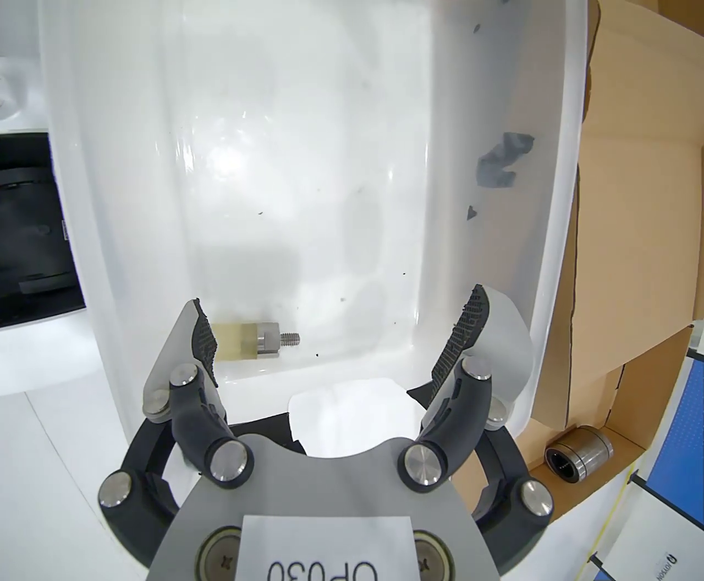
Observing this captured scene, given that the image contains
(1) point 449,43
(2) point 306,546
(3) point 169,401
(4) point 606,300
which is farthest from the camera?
(4) point 606,300

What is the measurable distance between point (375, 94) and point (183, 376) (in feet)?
0.643

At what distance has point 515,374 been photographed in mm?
76

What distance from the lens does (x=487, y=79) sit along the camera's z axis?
143mm

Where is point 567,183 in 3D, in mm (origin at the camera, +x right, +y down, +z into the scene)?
(109, -49, 114)

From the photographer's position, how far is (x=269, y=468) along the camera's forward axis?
0.198ft

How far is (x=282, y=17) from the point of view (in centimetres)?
14.9

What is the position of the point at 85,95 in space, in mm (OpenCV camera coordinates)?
(-133, -106, 135)

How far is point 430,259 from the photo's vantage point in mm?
211

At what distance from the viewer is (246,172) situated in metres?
0.166

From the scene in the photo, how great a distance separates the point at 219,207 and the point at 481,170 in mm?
164

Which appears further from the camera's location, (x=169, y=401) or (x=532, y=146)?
(x=532, y=146)

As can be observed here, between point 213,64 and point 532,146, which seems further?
point 213,64

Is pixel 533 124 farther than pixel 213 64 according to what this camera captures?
No

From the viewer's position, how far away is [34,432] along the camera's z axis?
0.735 m

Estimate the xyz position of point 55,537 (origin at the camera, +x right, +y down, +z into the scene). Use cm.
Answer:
(-98.1, 88.3, 85.5)

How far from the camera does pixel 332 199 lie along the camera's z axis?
0.603 ft

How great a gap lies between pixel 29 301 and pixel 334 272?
58.4cm

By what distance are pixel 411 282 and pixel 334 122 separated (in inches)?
5.11

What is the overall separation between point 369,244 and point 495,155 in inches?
3.80

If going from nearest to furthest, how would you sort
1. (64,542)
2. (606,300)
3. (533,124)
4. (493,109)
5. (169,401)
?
(169,401), (533,124), (493,109), (606,300), (64,542)

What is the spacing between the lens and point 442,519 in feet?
0.171

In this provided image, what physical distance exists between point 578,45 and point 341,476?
187mm
